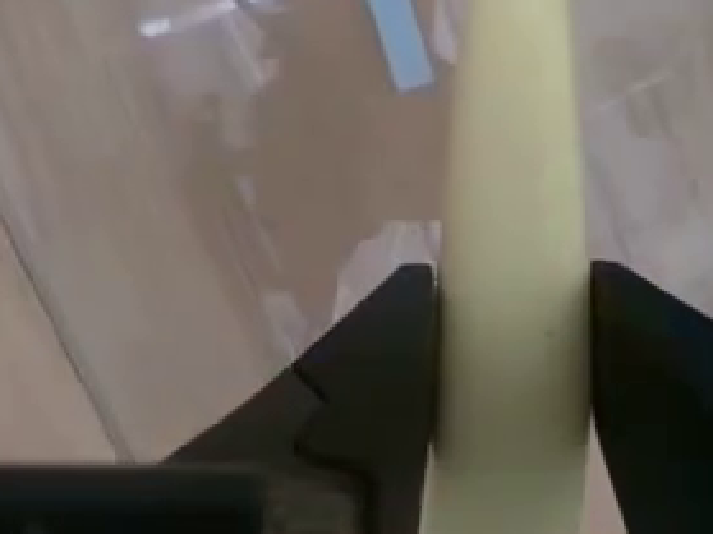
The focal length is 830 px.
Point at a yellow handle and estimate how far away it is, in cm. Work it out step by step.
Location: (514, 264)
Edges: (448, 166), (581, 169)
Size in pixels = sqrt((581 - 448)^2 + (169 - 166)^2) = 133 px
Real size: about 1.7 cm
Depth = focal length * real size / size in pixels = 830 * 1.7 / 133 = 10.6 cm
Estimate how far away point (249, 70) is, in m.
0.188
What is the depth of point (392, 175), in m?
0.194
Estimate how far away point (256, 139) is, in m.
0.190
